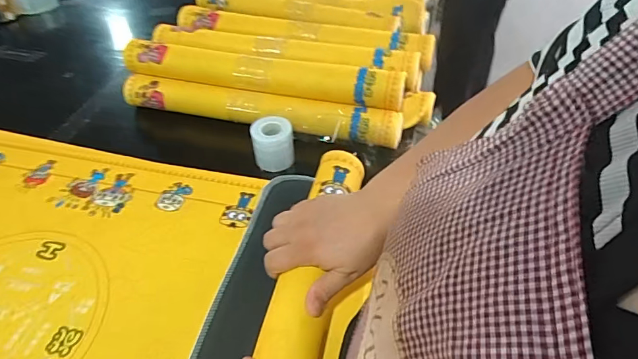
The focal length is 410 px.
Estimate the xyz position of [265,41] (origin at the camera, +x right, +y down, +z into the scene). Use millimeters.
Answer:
(-101, -259, 777)

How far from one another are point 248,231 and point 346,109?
0.28 metres

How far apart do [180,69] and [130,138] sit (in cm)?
18.3

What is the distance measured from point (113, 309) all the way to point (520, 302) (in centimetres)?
43.9

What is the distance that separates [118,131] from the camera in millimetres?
814

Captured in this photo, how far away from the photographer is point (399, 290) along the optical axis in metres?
0.24

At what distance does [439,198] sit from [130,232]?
432mm

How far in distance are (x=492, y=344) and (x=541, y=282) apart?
0.105 ft

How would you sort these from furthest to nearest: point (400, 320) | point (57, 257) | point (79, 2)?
point (79, 2), point (57, 257), point (400, 320)

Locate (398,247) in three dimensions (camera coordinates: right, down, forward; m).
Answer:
(0.050, 0.043, 0.263)

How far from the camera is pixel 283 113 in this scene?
717 millimetres

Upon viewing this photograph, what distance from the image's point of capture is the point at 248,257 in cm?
50.3

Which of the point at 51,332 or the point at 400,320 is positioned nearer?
the point at 400,320

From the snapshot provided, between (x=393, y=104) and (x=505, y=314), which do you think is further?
(x=393, y=104)

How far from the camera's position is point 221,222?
1.791 feet

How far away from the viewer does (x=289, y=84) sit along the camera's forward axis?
2.334 feet

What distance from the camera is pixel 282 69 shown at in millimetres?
713

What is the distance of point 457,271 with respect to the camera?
7.95 inches

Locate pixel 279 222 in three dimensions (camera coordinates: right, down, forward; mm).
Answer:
(-44, 47, 455)

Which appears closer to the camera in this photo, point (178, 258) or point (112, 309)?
point (112, 309)

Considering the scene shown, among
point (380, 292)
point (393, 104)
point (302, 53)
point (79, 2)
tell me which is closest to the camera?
point (380, 292)

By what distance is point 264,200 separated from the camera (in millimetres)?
559

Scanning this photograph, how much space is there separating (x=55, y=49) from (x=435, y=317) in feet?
4.32
